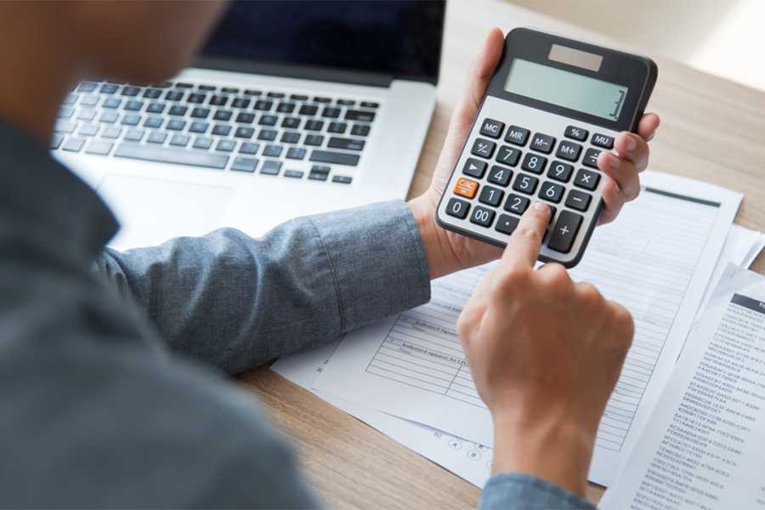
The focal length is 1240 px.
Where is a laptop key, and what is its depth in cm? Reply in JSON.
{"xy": [172, 155], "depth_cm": 95.3}
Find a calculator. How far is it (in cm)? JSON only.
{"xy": [545, 140], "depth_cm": 82.9}
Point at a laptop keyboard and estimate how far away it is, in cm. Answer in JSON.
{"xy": [218, 127], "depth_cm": 96.8}
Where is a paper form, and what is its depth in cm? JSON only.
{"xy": [614, 263], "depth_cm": 85.9}
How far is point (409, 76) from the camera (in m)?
0.991
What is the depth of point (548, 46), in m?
0.846
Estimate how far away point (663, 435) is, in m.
0.761
